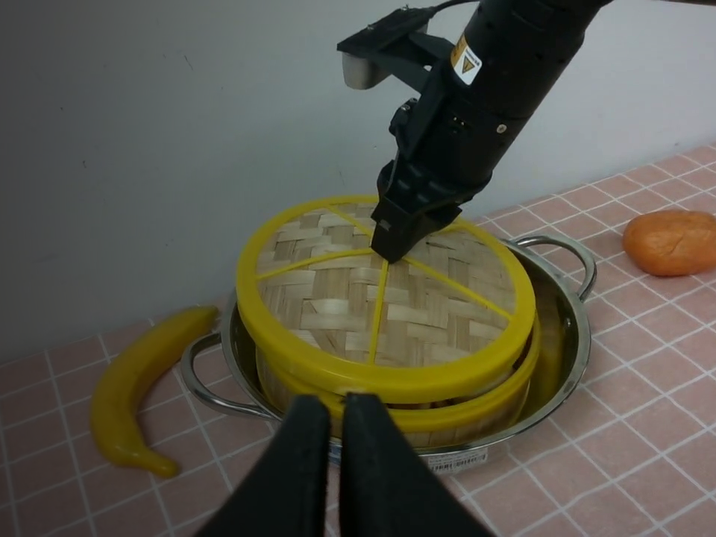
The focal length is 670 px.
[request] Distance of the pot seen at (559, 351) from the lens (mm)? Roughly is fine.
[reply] 508 mm
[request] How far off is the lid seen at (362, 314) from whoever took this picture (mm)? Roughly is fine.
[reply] 457 mm
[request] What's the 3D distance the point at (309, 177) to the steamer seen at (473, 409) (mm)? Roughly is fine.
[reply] 293 mm
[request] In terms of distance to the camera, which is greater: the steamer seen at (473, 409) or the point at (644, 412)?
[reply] The point at (644, 412)
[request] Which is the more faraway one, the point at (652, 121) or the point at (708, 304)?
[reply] The point at (652, 121)
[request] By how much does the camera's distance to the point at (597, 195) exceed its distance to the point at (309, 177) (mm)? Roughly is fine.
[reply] 148 mm
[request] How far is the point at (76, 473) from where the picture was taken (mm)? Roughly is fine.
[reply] 486 mm
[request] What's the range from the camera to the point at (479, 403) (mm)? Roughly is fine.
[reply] 425 mm
